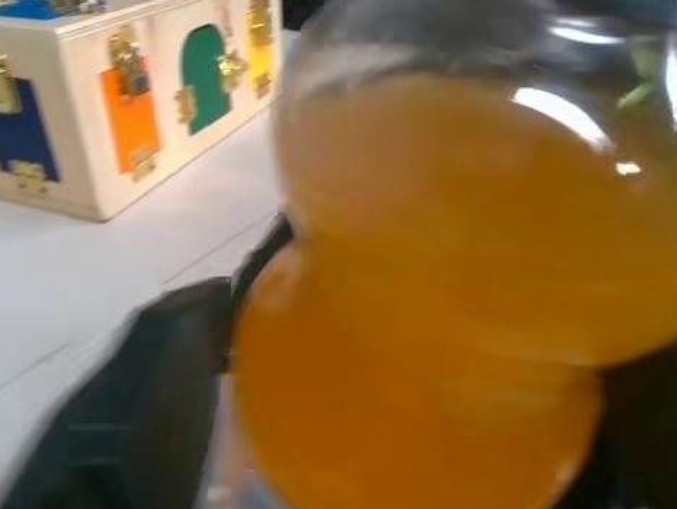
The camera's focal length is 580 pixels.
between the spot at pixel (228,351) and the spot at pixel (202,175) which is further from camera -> The spot at pixel (202,175)
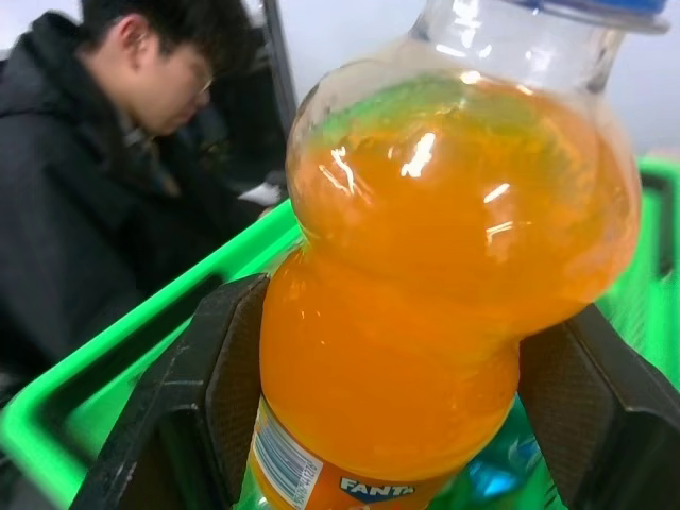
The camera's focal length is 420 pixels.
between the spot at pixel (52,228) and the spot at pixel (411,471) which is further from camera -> The spot at pixel (52,228)
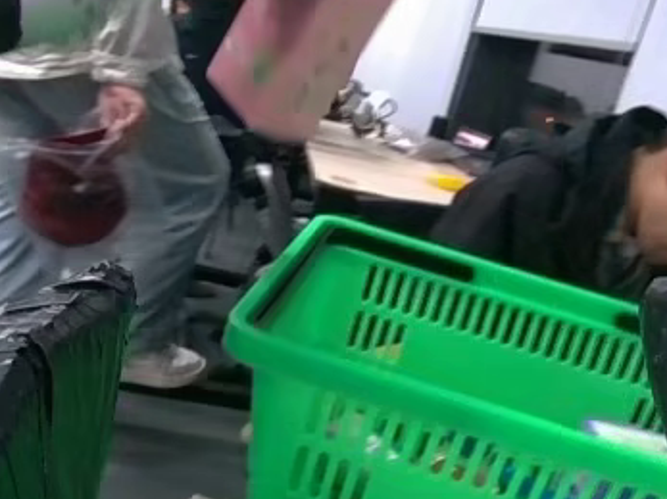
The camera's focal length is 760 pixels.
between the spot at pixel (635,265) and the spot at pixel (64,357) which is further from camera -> The spot at pixel (635,265)
